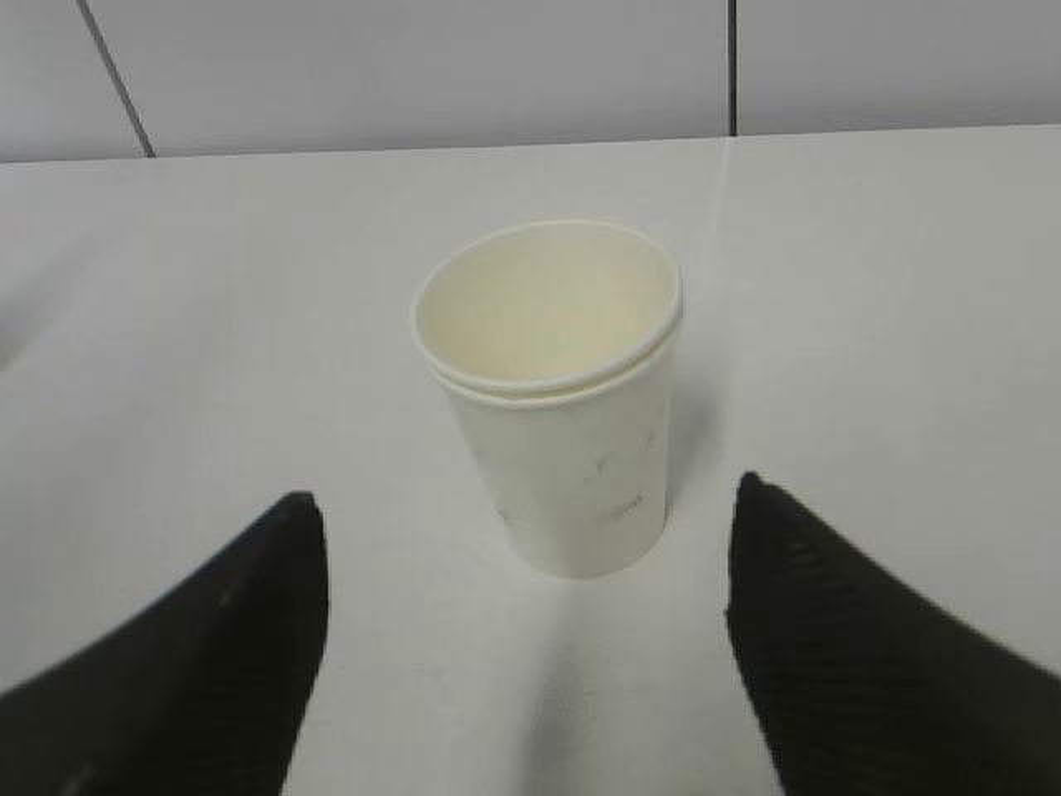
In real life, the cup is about 4 inches long.
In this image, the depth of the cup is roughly 10 inches.
